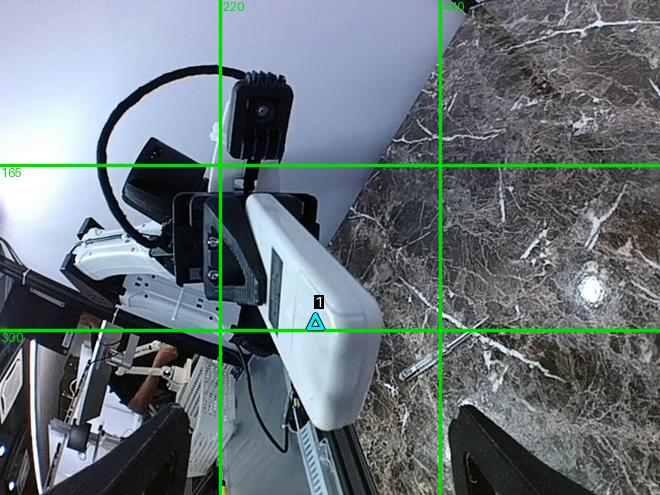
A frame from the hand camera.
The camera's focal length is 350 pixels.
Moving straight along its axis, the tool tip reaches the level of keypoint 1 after three centimetres.
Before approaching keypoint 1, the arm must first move zero centimetres to the left and two centimetres up.
